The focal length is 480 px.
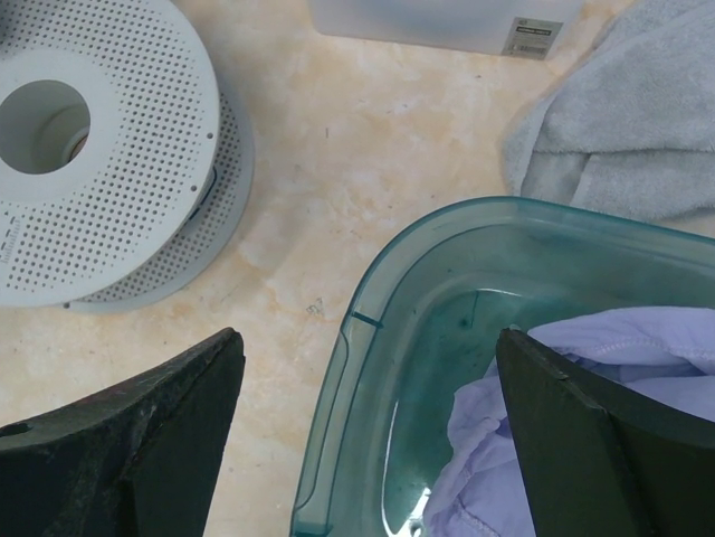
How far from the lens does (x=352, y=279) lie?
0.315m

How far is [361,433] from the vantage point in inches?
11.44

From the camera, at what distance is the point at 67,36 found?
0.279 meters

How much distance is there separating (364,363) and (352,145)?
0.532ft

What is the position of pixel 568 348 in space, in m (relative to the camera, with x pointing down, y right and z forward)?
(0.045, 0.120, 0.267)

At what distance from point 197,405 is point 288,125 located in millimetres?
256

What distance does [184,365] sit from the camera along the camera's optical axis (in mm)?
111

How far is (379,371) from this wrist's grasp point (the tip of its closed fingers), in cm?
15.6

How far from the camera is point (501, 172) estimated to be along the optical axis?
317 mm

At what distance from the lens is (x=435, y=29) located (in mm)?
315

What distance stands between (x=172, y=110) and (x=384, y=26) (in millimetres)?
150

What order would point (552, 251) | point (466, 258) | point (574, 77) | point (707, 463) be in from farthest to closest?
point (574, 77) > point (466, 258) > point (552, 251) > point (707, 463)

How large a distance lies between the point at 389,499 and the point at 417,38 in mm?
301

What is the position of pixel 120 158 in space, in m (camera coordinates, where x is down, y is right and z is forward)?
(-0.059, -0.127, 0.266)

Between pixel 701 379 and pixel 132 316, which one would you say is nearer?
pixel 701 379

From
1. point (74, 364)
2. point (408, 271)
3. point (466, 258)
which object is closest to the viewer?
point (408, 271)

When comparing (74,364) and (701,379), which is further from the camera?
(74,364)

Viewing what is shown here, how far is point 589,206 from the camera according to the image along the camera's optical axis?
0.277 m

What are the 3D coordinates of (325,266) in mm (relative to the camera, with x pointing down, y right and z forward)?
(-1, -20, 317)

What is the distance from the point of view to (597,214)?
225mm

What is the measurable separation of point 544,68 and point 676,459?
0.323m

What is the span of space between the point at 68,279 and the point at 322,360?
5.81 inches

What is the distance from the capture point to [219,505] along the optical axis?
301 millimetres

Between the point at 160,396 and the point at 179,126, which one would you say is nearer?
the point at 160,396

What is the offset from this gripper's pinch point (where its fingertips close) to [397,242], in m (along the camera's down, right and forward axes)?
(-0.034, 0.014, 0.082)

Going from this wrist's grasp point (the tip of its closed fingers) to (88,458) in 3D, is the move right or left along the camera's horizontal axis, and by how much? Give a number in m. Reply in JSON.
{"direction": "left", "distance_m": 0.043}

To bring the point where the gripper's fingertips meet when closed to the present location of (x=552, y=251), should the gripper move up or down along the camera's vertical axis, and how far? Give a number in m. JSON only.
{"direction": "up", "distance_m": 0.031}
